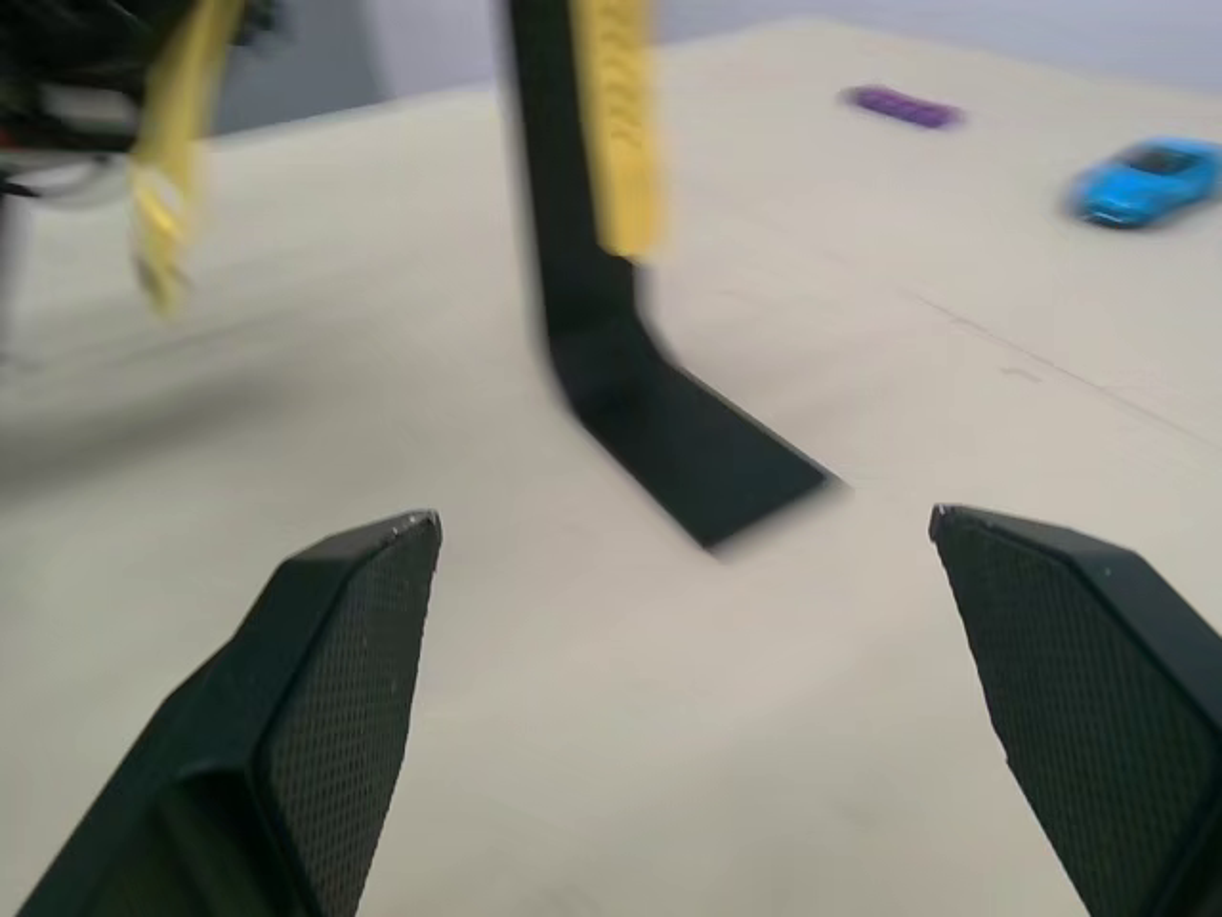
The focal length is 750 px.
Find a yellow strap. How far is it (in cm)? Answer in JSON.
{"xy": [625, 153], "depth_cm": 22.9}
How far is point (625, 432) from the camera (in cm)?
27.2
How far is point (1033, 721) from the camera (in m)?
0.08
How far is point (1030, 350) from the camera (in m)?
0.31
